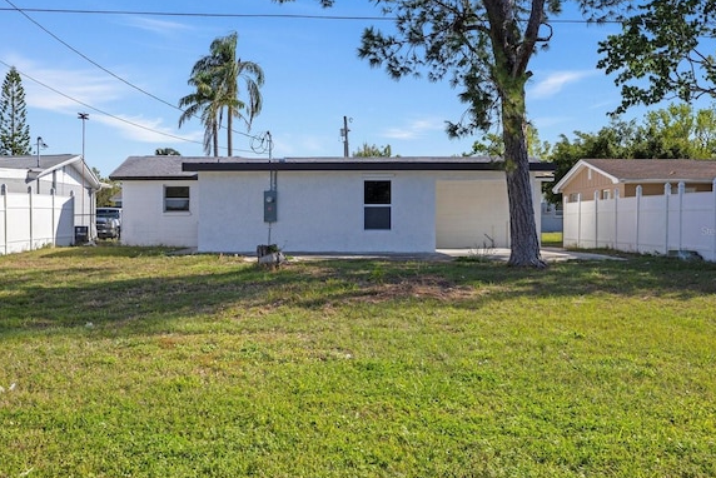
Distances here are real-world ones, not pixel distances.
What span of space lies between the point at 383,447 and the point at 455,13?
1121cm

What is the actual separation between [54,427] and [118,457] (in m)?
0.67

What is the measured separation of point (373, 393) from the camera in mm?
4269

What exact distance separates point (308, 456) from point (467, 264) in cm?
944

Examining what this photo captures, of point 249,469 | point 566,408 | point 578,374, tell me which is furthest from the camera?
point 578,374

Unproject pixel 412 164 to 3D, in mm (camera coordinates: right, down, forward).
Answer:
(1475, -2023, 15853)

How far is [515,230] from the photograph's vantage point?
12.1m

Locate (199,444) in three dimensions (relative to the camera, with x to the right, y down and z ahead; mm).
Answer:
(-929, 1207, 3424)

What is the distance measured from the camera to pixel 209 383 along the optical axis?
4.47 m

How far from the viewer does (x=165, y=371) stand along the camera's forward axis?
15.6ft

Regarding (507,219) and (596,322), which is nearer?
(596,322)

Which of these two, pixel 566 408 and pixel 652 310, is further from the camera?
pixel 652 310

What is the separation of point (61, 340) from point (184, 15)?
539 inches

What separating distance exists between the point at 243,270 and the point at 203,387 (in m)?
7.08

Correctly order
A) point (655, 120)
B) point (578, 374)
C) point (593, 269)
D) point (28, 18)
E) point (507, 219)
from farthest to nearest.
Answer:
point (655, 120), point (507, 219), point (28, 18), point (593, 269), point (578, 374)

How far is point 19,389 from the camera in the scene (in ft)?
14.1

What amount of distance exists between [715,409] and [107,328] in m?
5.69

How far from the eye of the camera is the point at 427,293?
8546mm

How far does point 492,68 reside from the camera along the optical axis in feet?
35.3

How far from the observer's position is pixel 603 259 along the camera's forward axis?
46.4 feet

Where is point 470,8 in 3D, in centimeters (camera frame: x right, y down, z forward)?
(255, -526, 1326)

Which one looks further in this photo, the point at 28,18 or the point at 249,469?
the point at 28,18

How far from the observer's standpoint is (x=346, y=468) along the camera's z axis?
10.4 ft
